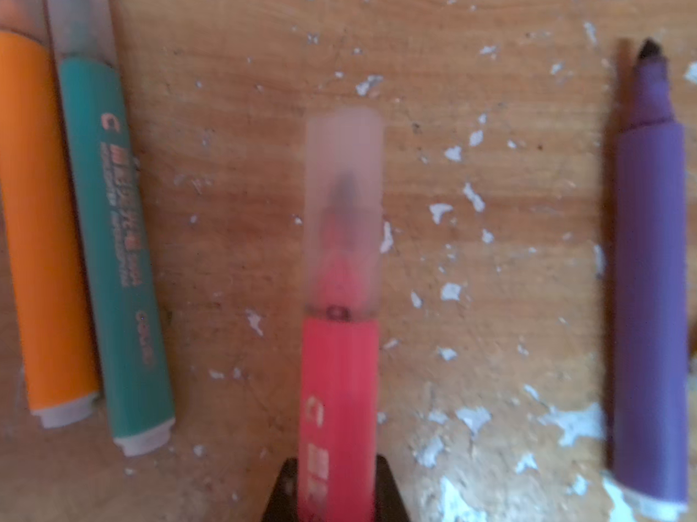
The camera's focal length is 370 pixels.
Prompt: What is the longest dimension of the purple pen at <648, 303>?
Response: The actual length of the purple pen at <648, 303> is close to 4.7 inches.

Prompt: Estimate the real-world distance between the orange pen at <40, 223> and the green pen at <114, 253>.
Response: The distance separating the orange pen at <40, 223> and the green pen at <114, 253> is roughly 0.8 inches.

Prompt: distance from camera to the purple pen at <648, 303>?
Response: The camera is separated from the purple pen at <648, 303> by 3.9 inches.

